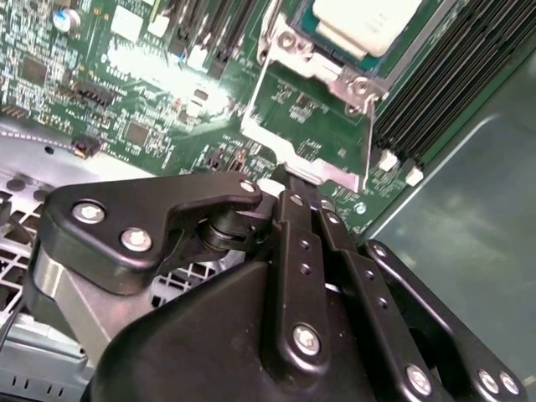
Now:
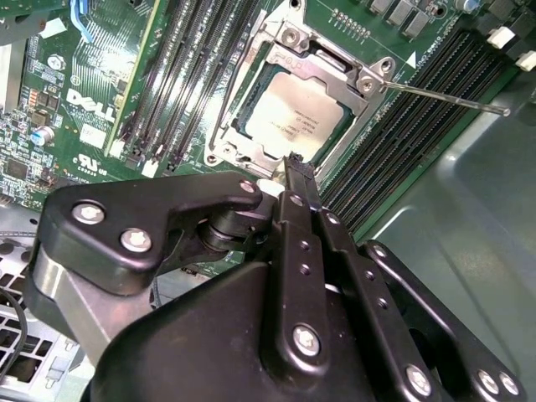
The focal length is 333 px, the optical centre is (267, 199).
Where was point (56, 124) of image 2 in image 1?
[84, 7]
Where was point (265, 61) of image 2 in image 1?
out of view
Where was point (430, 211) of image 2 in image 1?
[526, 113]
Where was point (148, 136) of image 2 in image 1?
[194, 21]
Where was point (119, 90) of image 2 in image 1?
out of view
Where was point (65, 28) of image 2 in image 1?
out of view
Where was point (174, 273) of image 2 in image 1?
hidden
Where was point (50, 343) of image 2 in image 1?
hidden
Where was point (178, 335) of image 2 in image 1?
on the gripper
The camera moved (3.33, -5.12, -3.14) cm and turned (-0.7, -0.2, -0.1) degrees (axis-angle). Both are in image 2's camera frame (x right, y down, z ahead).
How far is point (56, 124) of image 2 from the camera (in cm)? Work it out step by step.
Match in image 1: (84, 7)
Lens distortion: small
Corrected for the turn = (84, 7) rotated by (0.7, 0.2, 0.1) degrees = (85, 2)
Disparity in y = 2 - 124 = -122 px
Pixels from centre = 2 - 199 = -197 px
Depth = (focal length · move down - pixels from centre · move ahead) / disparity = (333 · (-5.12) - (-197) · (-3.14)) / (-122) = (-1704.96 - 618.58) / (-122) = -2323.54 / (-122) = 19.0 cm
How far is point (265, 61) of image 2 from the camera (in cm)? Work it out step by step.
Match in image 1: out of view, so can't triangulate
Estimated depth ≈ 16.6 cm
